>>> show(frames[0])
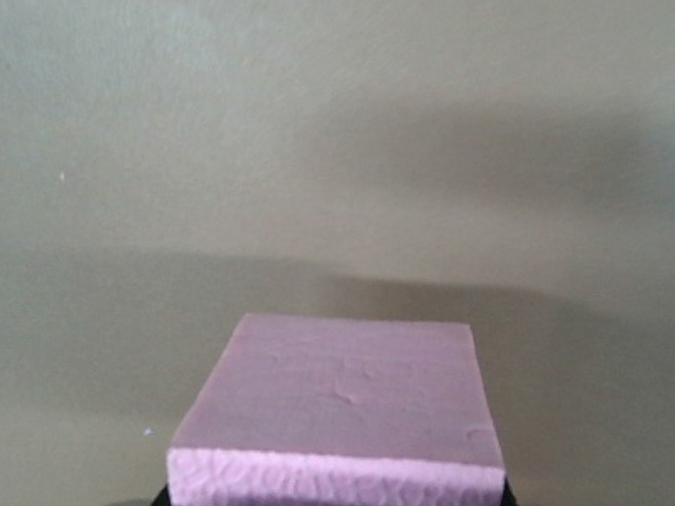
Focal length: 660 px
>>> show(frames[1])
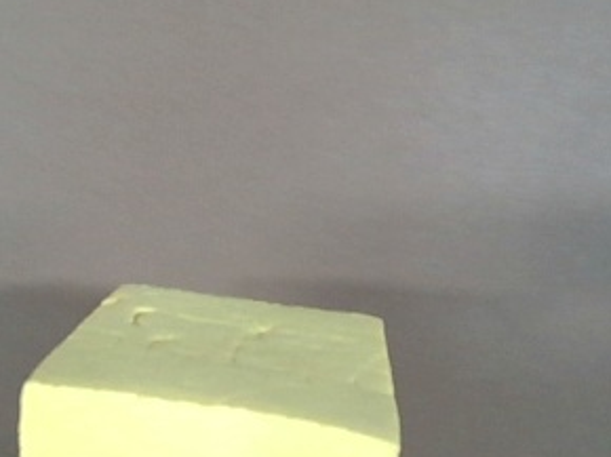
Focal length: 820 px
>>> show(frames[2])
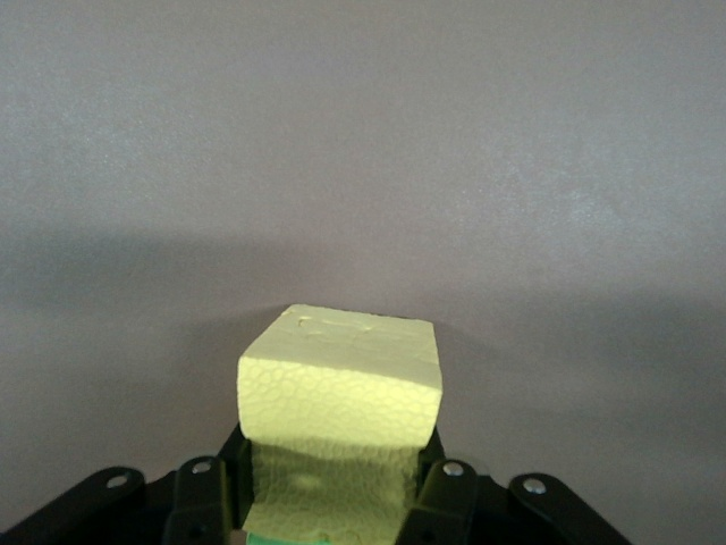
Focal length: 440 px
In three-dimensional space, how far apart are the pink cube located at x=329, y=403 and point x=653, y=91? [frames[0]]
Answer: About 16.0 centimeters.
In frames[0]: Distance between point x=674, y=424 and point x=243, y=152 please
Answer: About 19.0 centimeters.
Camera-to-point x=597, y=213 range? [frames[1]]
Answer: About 27.5 centimeters.
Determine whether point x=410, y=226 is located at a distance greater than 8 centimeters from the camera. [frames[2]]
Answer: Yes.
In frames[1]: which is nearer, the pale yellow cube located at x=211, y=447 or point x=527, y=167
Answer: The pale yellow cube located at x=211, y=447.
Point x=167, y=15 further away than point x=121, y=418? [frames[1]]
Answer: Yes.
